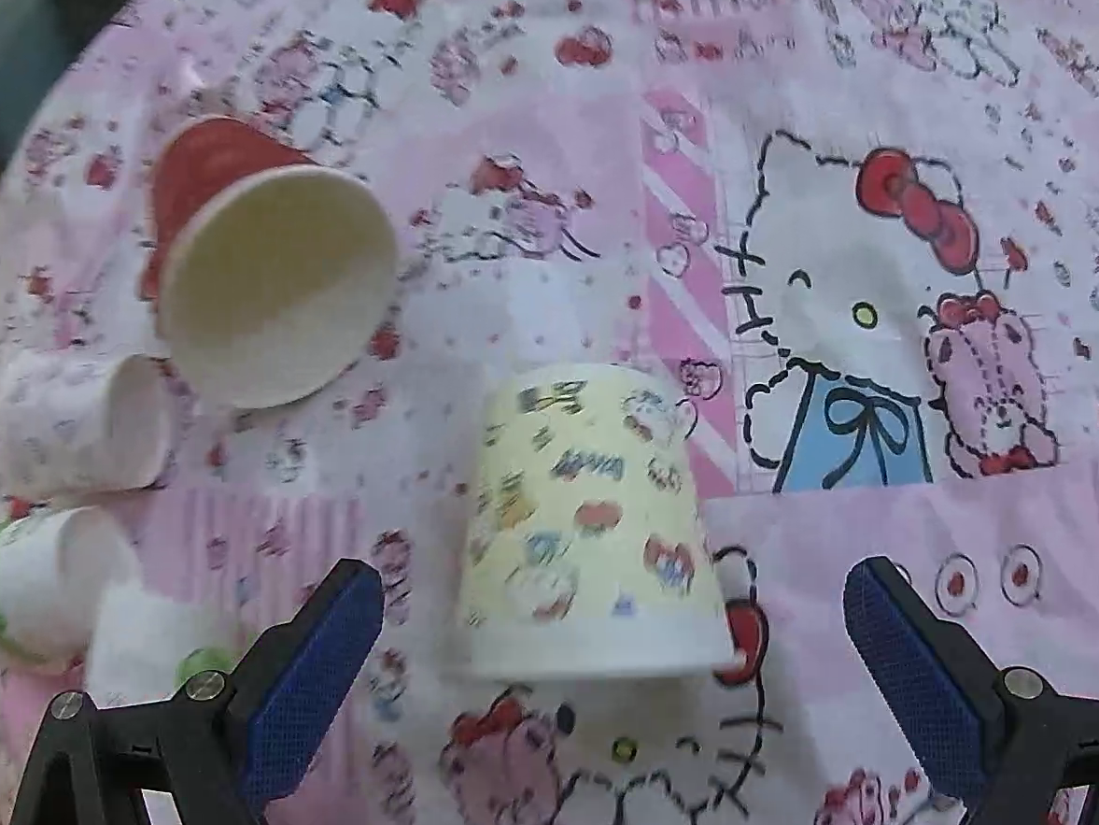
Query: Does nudging the white cup seen at column 124, row 410 on its left side, as the camera sees it, move it farther or closer, relative to the cartoon-print paper cup seen at column 586, row 575?
Result: Closer.
Query: Approaching the cartoon-print paper cup seen at column 586, row 575 to sweep it over to the white cup seen at column 124, row 410: come at it from the left or right, in camera terms?
Result: Right.
Query: If the two objects were slid sideways until they lined up along the camera's line of sight, which would be blocked from view, the cartoon-print paper cup seen at column 586, row 575 or the white cup seen at column 124, row 410?
Result: The white cup.
